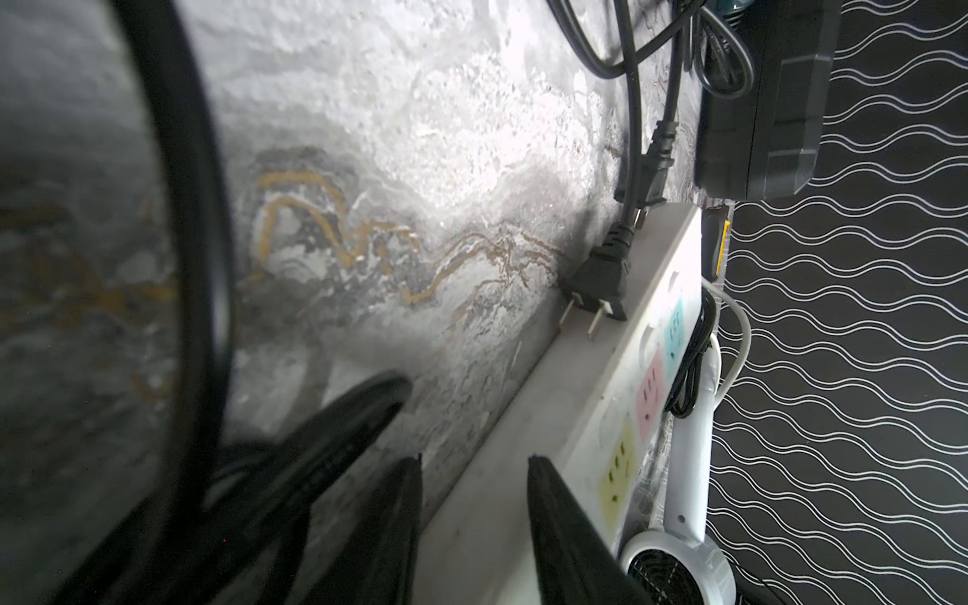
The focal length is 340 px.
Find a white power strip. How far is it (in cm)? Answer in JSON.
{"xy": [583, 414], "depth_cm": 11.1}
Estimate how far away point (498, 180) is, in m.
0.11
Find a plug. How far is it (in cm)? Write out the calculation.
Pixel: (593, 288)
Edges: (570, 277), (625, 282)
Apparent size = √((625 − 570)² + (282 − 277)²) = 55 px
Real size ≈ 2.2 cm
Distance from the camera = focal length × real size / apparent size = 340 × 2.2 / 55 = 13.6 cm
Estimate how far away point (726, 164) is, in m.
0.28
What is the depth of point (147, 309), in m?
0.05
